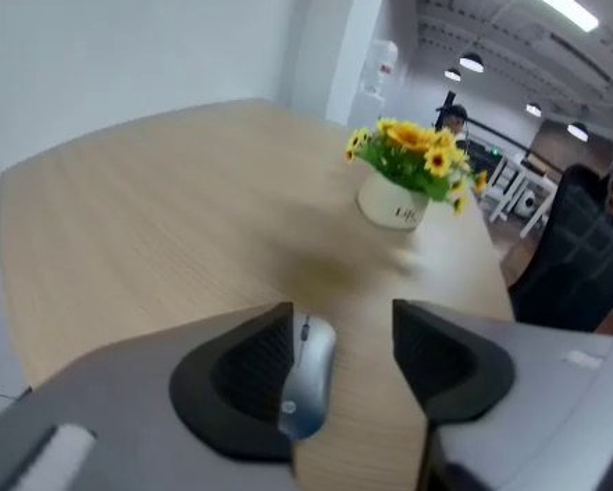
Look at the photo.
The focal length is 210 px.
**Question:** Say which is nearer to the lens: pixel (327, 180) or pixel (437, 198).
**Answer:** pixel (437, 198)

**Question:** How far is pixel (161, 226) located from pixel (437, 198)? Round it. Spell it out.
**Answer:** thirty-eight centimetres

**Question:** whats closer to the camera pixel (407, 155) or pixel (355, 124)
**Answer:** pixel (407, 155)

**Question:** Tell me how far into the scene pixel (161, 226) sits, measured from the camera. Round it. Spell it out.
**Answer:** twenty-six centimetres

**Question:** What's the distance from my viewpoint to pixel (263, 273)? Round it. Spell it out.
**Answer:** twenty-four centimetres

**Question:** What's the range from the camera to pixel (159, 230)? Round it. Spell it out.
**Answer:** twenty-five centimetres

